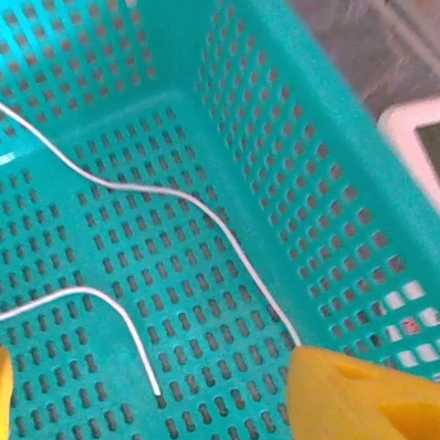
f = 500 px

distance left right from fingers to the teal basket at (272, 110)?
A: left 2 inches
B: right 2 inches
B
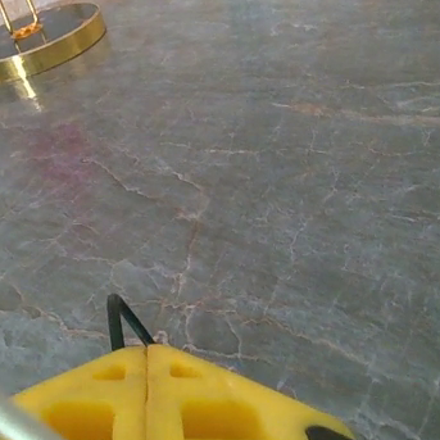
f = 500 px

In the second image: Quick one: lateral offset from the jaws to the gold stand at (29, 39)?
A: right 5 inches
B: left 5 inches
B
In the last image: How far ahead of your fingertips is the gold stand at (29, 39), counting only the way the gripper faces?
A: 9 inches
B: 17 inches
B
